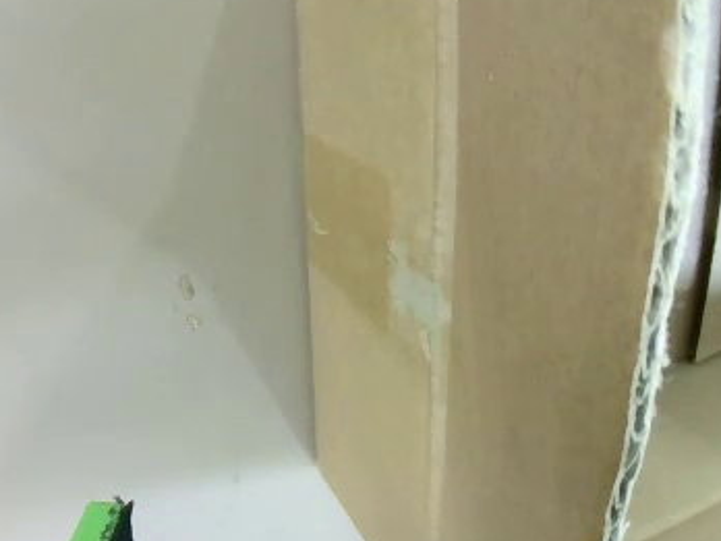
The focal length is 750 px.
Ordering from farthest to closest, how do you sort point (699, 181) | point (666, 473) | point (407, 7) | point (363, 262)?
1. point (699, 181)
2. point (666, 473)
3. point (363, 262)
4. point (407, 7)

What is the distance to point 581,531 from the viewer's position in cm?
9.3

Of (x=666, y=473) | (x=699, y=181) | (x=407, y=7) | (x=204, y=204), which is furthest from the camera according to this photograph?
(x=699, y=181)

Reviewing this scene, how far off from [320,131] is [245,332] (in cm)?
8.7

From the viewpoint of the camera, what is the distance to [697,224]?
371 mm

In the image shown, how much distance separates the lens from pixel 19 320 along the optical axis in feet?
0.80

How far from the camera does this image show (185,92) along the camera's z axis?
244 millimetres

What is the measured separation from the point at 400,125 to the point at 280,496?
201 mm

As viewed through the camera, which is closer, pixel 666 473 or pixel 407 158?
pixel 407 158

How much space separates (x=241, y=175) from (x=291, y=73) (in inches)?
1.58

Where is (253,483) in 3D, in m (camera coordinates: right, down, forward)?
(-0.046, 0.092, 0.313)

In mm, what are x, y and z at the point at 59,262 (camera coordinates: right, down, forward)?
(-103, -4, 244)

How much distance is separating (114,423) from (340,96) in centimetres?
15.2

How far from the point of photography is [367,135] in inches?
8.08

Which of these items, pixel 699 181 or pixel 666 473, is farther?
pixel 699 181

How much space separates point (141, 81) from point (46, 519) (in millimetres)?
178

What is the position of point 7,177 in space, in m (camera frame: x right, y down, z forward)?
(-0.115, -0.033, 0.227)

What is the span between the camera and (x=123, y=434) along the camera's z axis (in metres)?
0.28

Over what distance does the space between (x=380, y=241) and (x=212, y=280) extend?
0.09 metres

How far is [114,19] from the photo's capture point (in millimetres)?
225

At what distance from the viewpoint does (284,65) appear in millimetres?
256

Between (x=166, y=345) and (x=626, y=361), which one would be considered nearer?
(x=626, y=361)

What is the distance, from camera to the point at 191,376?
11.12 inches
